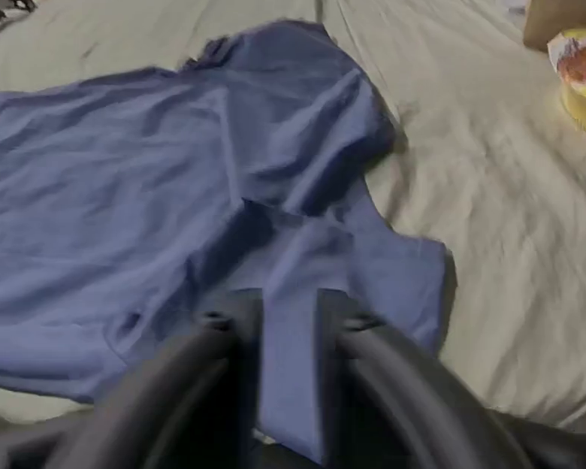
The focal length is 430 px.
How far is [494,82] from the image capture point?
0.44 metres

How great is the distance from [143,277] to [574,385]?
0.993ft

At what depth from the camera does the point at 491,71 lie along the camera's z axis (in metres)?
0.46

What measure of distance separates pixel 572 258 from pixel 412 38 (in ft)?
1.26

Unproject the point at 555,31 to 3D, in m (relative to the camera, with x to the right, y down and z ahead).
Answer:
(0.345, -0.240, 0.439)

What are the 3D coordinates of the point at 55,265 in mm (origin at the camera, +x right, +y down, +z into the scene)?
(-195, 35, 324)

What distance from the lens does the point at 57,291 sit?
1.012ft

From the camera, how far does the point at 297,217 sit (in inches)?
12.83

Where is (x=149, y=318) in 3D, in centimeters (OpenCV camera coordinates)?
(-9.3, 5.9, 27.6)

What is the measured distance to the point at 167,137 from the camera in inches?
17.14

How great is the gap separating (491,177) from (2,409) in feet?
1.40

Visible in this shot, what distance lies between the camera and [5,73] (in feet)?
2.03

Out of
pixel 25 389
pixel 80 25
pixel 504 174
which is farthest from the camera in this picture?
pixel 80 25

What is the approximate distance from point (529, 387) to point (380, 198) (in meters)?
0.19

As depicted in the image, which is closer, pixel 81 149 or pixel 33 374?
pixel 33 374

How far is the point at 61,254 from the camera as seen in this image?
335mm

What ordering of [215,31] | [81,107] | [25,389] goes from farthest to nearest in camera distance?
[215,31]
[81,107]
[25,389]

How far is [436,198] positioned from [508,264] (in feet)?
0.28

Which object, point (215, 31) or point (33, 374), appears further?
point (215, 31)

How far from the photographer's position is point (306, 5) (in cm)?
64.8

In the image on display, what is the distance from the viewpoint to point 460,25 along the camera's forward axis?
1.785ft

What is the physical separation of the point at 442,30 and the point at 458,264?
0.40m
